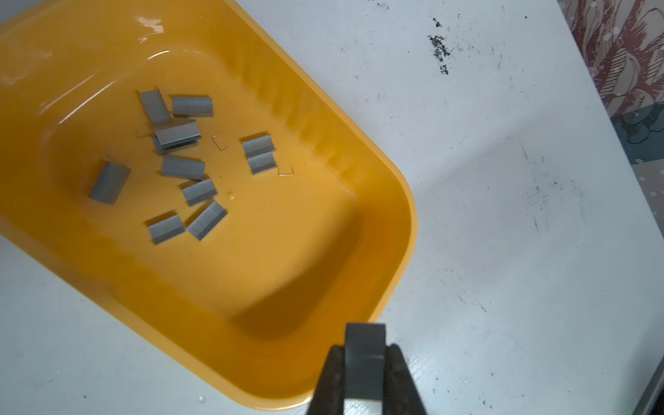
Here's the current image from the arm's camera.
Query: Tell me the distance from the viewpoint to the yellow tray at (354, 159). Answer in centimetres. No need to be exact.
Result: The depth of the yellow tray at (354, 159) is 23 centimetres.
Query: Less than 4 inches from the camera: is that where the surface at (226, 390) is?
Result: No.
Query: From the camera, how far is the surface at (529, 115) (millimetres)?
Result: The distance from the camera to the surface at (529, 115) is 367 millimetres.
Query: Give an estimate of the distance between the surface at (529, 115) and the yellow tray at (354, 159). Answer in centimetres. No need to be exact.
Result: Measured point to point, the surface at (529, 115) and the yellow tray at (354, 159) are 29 centimetres apart.
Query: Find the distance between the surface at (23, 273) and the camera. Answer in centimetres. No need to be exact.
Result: The depth of the surface at (23, 273) is 20 centimetres.
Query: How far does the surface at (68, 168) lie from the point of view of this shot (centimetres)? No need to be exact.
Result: In this image, the depth of the surface at (68, 168) is roughly 21 centimetres.
